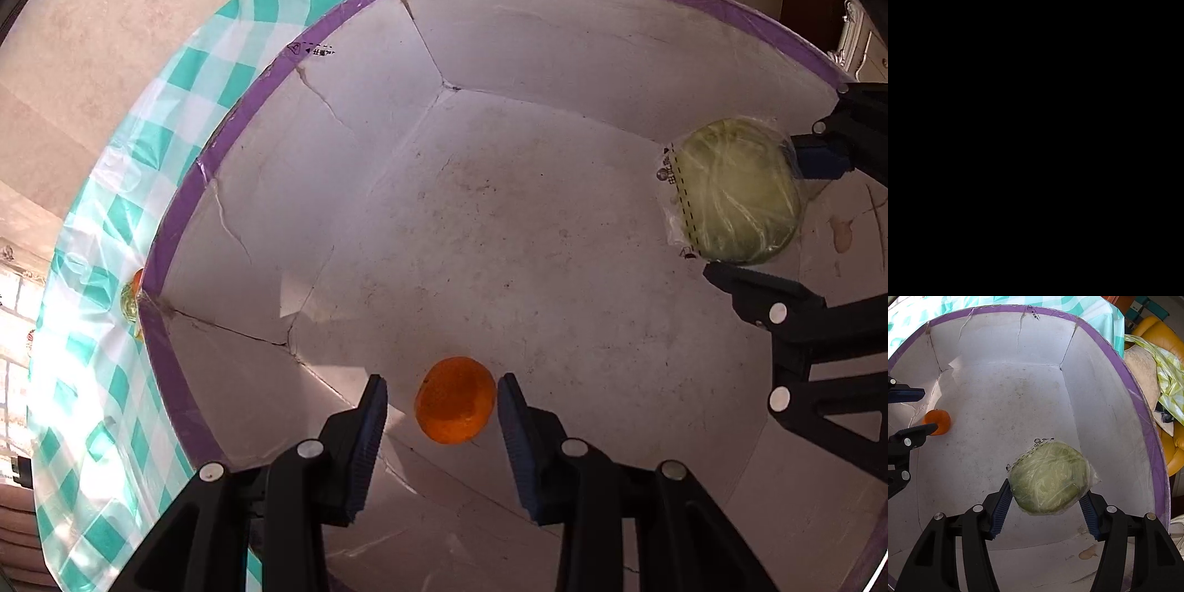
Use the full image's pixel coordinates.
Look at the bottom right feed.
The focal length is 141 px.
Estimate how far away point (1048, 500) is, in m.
0.088
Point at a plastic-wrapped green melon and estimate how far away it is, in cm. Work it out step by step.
Position in the image: (1049, 477)
Endpoints: (1017, 503), (1081, 453)
Size in the image = sqrt((1081 - 1017)**2 + (503 - 453)**2) = 81 px
Actual size ~ 6.0 cm
Depth = focal length * actual size / size in the image = 141 * 6.0 / 81 = 10.4 cm
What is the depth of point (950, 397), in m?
0.174
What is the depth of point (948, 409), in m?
0.167
